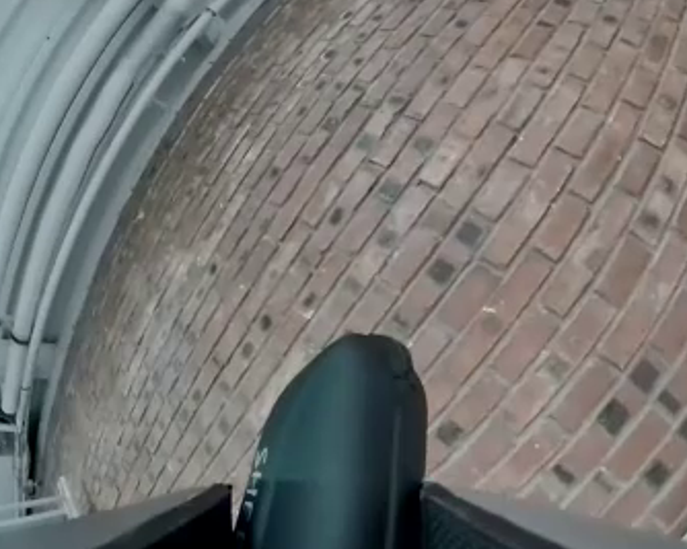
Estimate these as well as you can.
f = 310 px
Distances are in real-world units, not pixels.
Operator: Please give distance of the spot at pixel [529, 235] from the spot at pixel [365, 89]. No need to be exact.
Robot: From the spot at pixel [529, 235] to the spot at pixel [365, 89] it is 20 inches.
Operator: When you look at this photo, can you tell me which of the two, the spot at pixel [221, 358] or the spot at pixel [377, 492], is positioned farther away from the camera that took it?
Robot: Between the spot at pixel [221, 358] and the spot at pixel [377, 492], the object deeper in the scene is the spot at pixel [221, 358].
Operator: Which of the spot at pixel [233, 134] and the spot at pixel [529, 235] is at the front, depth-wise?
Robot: For the spot at pixel [233, 134] versus the spot at pixel [529, 235], closer to the camera is the spot at pixel [529, 235].
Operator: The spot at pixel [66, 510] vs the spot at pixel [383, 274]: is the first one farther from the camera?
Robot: Yes
